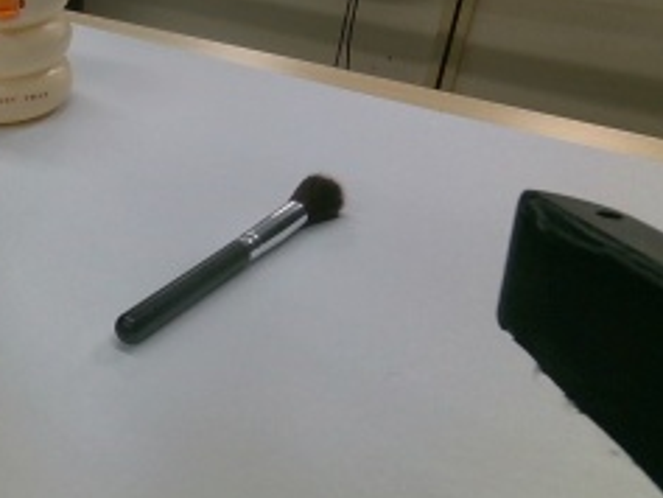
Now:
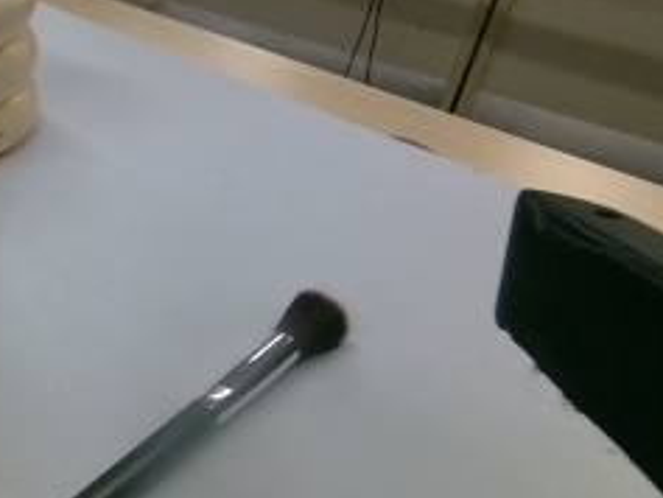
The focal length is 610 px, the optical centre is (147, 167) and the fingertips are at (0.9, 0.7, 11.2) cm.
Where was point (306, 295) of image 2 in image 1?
[314, 177]
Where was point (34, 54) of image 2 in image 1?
[68, 35]
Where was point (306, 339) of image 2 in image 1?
[312, 207]
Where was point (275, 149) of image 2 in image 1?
[275, 104]
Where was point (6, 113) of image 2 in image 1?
[48, 81]
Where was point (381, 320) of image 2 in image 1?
[374, 203]
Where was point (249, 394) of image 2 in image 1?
[272, 241]
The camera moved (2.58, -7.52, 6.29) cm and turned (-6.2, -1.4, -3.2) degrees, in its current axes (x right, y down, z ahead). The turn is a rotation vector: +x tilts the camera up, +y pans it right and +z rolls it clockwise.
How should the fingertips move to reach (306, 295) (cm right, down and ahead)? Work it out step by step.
In image 1: (314, 177)
Lens distortion: small
Without the rotation = (314, 177) rotated by (6.2, 1.4, 3.2) degrees = (332, 121)
Shift in y = 121 − 295 = -174 px
Pixels from centre = 121 − 167 = -46 px
Depth = (focal length × move down − pixels from centre × move ahead) ÷ shift = (610 × (-7.52) − (-46) × 6.29) ÷ (-174) = (-4587.2 − (-289.34)) ÷ (-174) = -4297.86 ÷ (-174) = 24.7 cm
Right of the camera = (x − centre x) × depth ÷ focal length = (306 − 147) × 24.7 ÷ 610 = 6.4 cm
Down from the camera = (y − centre y) × depth ÷ focal length = (295 − 167) × 24.7 ÷ 610 = 5.2 cm
From the fingertips = (right, down, depth) − fingertips = (6.4, 5.2, 24.7) − (0.9, 0.7, 11.2) = (5.5, 4.5, 13.5) cm
Between the fingers? no
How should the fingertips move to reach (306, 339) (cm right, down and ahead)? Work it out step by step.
In image 1: (312, 207)
Lens distortion: small
Without the rotation = (312, 207) rotated by (6.2, 1.4, 3.2) degrees = (327, 151)
Shift in y = 151 − 339 = -188 px
Pixels from centre = 151 − 167 = -16 px
Depth = (focal length × move down − pixels from centre × move ahead) ÷ shift = (610 × (-7.52) − (-16) × 6.29) ÷ (-188) = (-4587.2 − (-100.64)) ÷ (-188) = -4486.56 ÷ (-188) = 23.9 cm
Right of the camera = (x − centre x) × depth ÷ focal length = (306 − 147) × 23.9 ÷ 610 = 6.2 cm
Down from the camera = (y − centre y) × depth ÷ focal length = (339 − 167) × 23.9 ÷ 610 = 6.7 cm
From the fingertips = (right, down, depth) − fingertips = (6.2, 6.7, 23.9) − (0.9, 0.7, 11.2) = (5.3, 6.0, 12.7) cm
Between the fingers? no
